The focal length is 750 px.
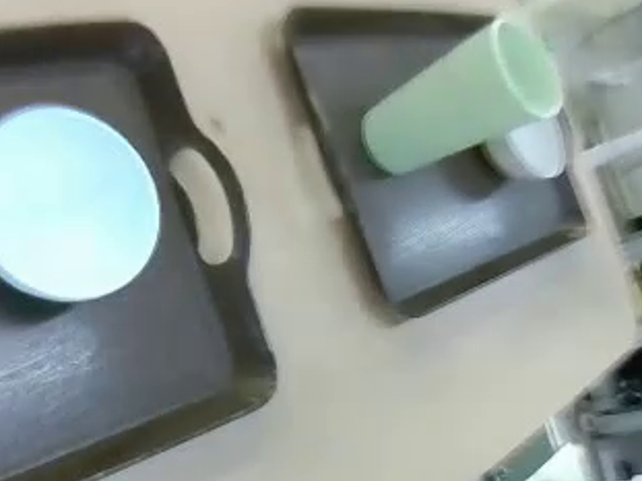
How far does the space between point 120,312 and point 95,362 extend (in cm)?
3.7

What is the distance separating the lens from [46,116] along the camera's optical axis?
1.325 feet

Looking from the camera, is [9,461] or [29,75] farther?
[29,75]

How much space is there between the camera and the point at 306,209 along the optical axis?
1.952 feet

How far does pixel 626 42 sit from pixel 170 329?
3.66m

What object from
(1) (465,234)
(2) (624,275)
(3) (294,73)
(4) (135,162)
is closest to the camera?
(4) (135,162)

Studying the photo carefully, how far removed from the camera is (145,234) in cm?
42.4

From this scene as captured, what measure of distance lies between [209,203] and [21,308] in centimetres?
16.5

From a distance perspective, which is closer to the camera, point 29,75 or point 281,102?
point 29,75

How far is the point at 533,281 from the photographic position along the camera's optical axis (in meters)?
0.79

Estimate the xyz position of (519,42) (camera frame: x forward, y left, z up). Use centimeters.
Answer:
(60.5, -16.5, 17.0)

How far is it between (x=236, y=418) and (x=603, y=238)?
0.65m

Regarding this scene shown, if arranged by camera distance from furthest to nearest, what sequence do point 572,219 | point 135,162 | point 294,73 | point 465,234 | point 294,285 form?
point 572,219
point 465,234
point 294,73
point 294,285
point 135,162

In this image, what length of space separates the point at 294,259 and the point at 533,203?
370mm

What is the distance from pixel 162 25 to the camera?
55.4 centimetres

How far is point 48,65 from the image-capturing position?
18.77 inches

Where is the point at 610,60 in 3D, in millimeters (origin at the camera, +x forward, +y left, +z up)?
(3393, -1383, 899)

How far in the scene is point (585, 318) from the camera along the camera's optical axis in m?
0.84

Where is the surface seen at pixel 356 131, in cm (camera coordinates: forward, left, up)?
(65.7, -3.1, 9.7)

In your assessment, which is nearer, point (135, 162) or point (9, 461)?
point (9, 461)

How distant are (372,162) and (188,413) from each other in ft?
0.98

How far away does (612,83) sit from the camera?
11.125 feet

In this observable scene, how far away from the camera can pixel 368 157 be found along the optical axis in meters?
0.66
